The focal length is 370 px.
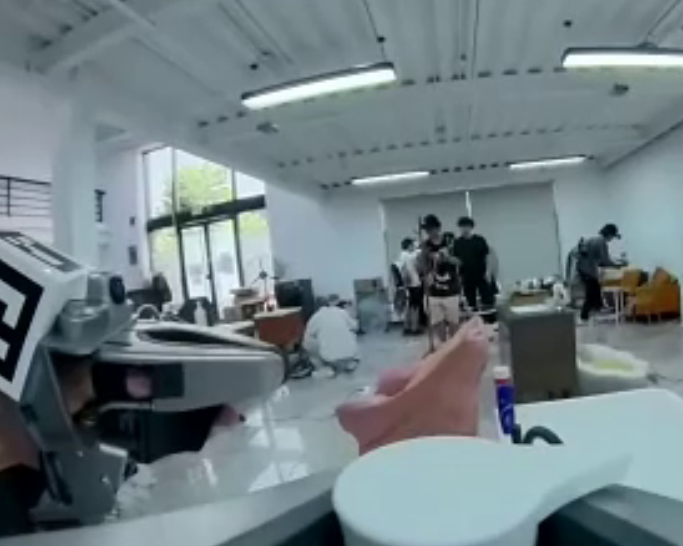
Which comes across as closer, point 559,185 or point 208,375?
point 208,375

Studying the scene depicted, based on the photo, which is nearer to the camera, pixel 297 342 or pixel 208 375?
pixel 208 375

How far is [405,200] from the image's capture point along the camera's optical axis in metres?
5.487

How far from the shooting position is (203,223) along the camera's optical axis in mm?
6415

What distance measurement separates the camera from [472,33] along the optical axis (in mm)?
2471

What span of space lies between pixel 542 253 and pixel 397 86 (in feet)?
10.537

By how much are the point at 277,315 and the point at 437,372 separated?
3684 millimetres

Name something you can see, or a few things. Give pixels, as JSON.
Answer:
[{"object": "bottle", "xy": [439, 539]}]

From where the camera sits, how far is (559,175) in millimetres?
4771

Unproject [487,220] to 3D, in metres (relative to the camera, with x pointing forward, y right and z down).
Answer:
(5.131, 2.091, -0.787)

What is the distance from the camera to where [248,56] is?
277.4 cm

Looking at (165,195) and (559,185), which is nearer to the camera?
(559,185)

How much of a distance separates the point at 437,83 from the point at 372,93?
25.19 inches

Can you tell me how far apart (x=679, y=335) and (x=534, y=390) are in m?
2.683

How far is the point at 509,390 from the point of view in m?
1.153

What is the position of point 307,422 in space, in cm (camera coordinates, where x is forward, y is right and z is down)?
(309.6, -31.7, 124.9)

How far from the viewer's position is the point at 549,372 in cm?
224.0

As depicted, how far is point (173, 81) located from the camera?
3.015 m
